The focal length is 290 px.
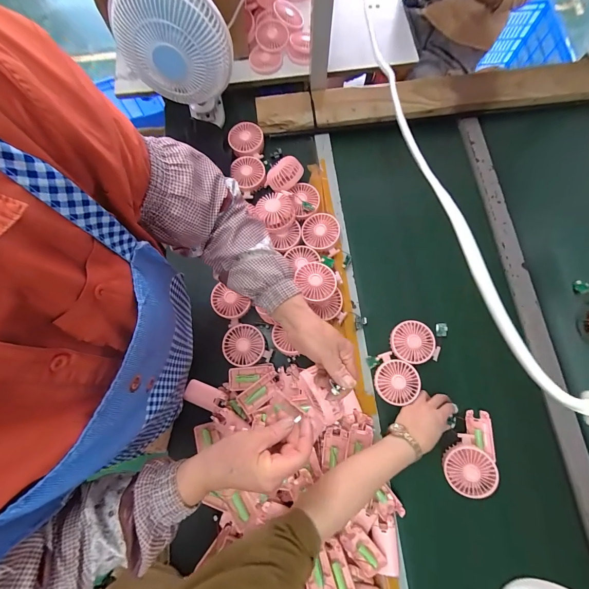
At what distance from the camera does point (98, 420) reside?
0.233 meters

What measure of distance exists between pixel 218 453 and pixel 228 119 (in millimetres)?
851

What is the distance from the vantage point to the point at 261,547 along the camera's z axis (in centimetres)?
39.2

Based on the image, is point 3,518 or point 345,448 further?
point 345,448

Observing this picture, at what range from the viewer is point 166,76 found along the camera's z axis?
57.3 centimetres

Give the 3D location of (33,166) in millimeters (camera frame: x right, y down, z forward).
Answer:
(-158, -78, 176)

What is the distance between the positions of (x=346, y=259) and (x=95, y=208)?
536 mm

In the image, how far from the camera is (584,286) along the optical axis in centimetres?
67.3

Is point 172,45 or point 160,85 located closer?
point 172,45

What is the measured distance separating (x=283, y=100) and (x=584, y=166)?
0.868 m

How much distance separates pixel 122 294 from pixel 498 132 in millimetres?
1092

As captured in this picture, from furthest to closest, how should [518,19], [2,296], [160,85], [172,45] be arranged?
[518,19], [160,85], [172,45], [2,296]

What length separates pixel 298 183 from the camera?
27.94 inches

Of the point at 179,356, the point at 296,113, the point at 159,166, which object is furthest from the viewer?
the point at 296,113

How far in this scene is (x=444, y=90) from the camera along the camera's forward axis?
76.7 centimetres

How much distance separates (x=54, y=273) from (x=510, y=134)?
1.142m

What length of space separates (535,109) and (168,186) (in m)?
1.024

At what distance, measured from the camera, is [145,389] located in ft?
0.979

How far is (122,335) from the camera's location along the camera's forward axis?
0.877ft

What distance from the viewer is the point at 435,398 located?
585 millimetres

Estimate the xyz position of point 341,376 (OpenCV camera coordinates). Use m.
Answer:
(0.057, 0.101, 0.358)

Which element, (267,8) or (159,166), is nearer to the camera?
(159,166)

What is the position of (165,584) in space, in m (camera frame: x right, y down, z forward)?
(-0.221, 0.496, 0.497)
